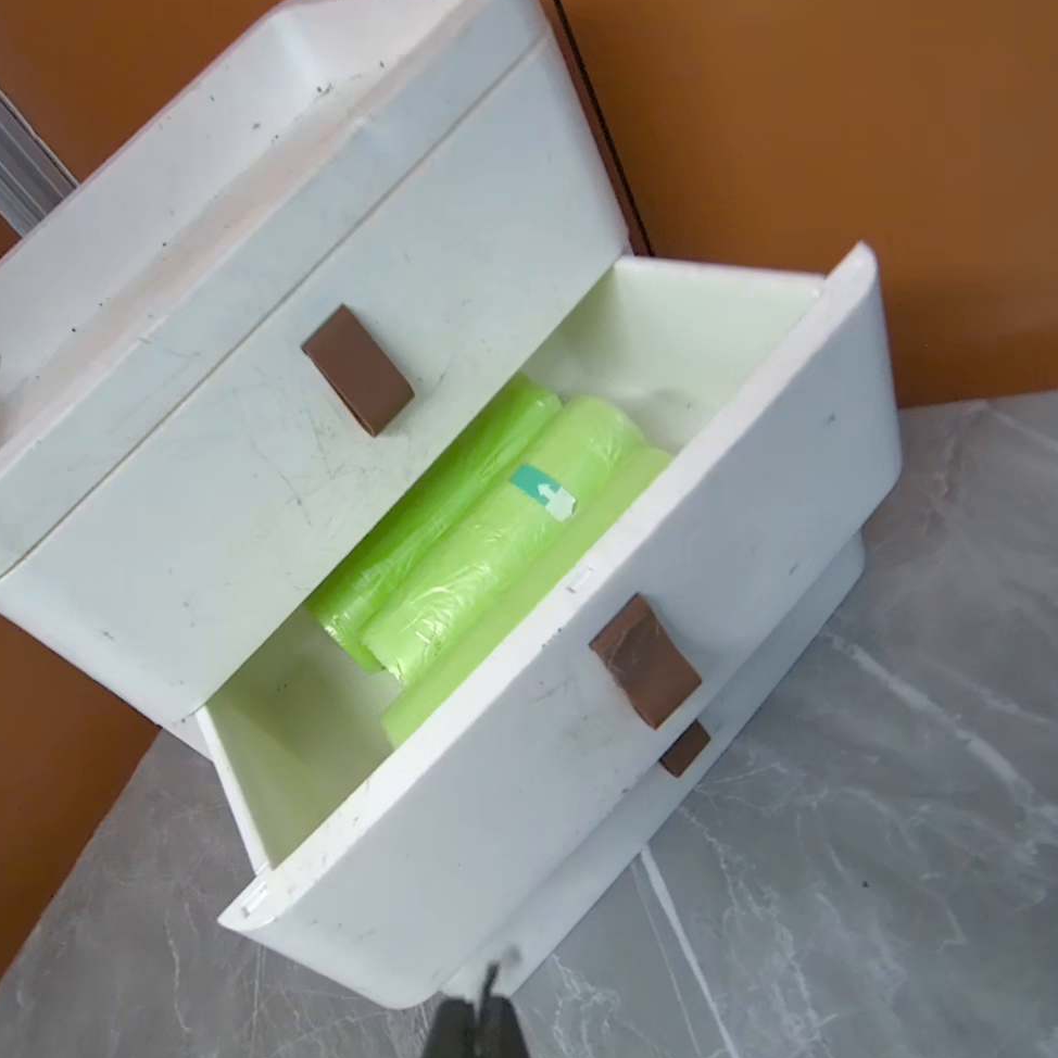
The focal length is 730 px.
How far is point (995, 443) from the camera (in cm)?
33.7
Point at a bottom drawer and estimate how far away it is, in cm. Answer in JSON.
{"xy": [402, 846], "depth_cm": 20.7}
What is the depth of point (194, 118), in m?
0.369
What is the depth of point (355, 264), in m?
0.243
